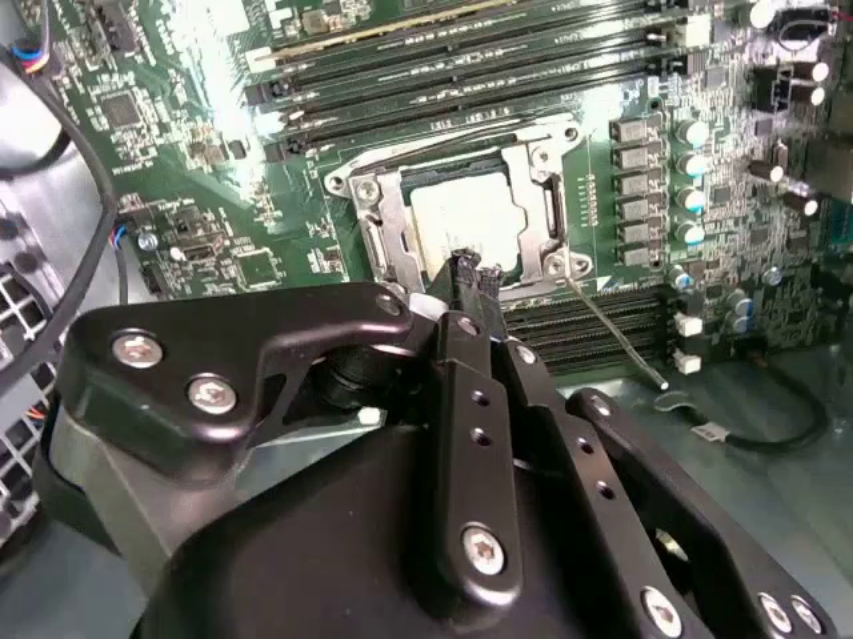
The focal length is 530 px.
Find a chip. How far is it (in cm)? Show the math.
Location: (120, 109)
Edges: (105, 117), (135, 105)
Apparent size = √((135 − 105)² + (117 − 105)²) = 32 px
Real size ≈ 1.3 cm
Depth = focal length × real size ÷ apparent size = 530 × 1.3 ÷ 32 = 21.5 cm
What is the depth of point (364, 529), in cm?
6.8
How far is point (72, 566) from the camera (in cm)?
22.6
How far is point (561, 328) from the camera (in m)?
0.241
